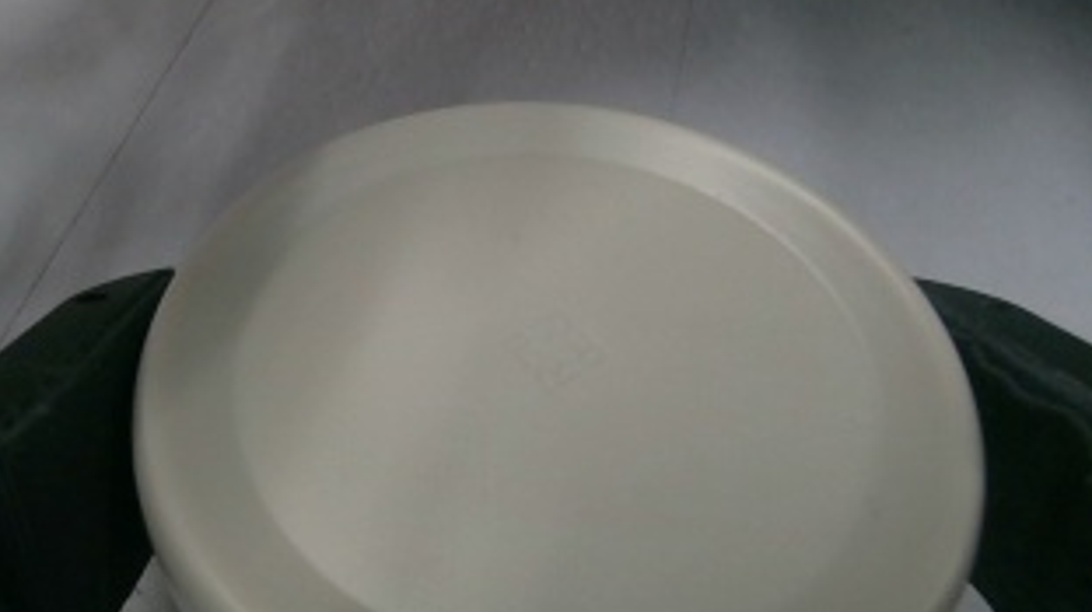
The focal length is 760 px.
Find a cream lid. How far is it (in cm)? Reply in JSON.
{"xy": [554, 435], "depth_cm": 7.3}
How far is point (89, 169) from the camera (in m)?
0.13
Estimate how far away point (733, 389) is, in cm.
7.6
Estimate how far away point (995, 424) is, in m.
0.08
